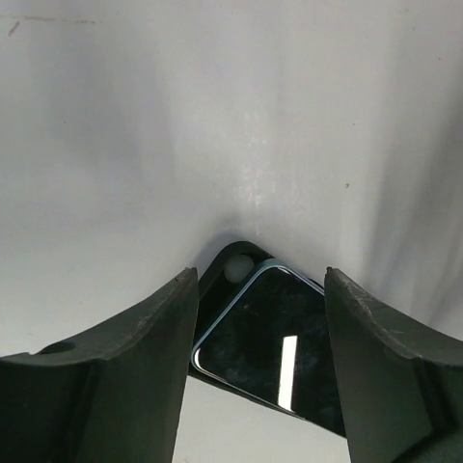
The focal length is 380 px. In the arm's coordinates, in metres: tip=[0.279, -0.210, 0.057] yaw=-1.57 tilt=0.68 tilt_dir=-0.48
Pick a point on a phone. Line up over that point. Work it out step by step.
Phone: pixel (265, 347)
Where the gripper would land: (227, 237)
Gap right in the image ≈ 0.015 m
Gap up in the image ≈ -0.060 m
Image right, in the arm's axes = (cos(yaw), sin(yaw)) = (cos(-1.57), sin(-1.57)) = (0.001, -1.000)
Image up, in the arm's axes = (-sin(yaw), cos(yaw)) = (1.000, 0.001)
Move = gap right × image right + gap up × image up = 0.015 × (0.001, -1.000) + (-0.060) × (1.000, 0.001) = (-0.060, -0.015) m
Target = tip + move = (0.279, -0.210) + (-0.060, -0.015) = (0.219, -0.225) m
Length of the move = √((-0.060)² + (-0.015)²) = 0.062 m
Lined up to begin with (within 0.02 m)? 0.062 ≥ 0.02, so no
